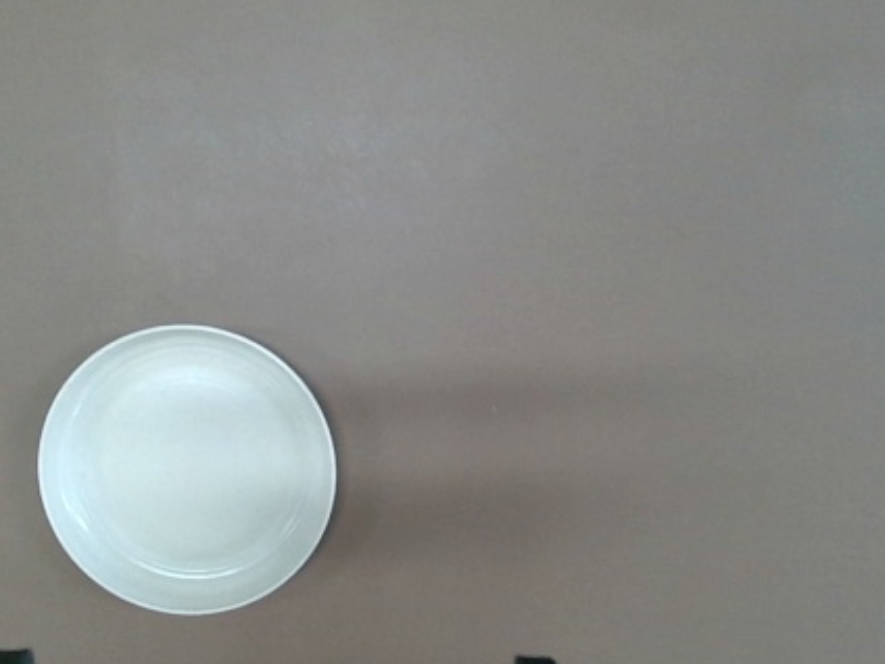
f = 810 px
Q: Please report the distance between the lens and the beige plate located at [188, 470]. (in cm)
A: I'd estimate 56 centimeters.
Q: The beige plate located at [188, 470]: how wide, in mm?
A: About 199 millimeters.
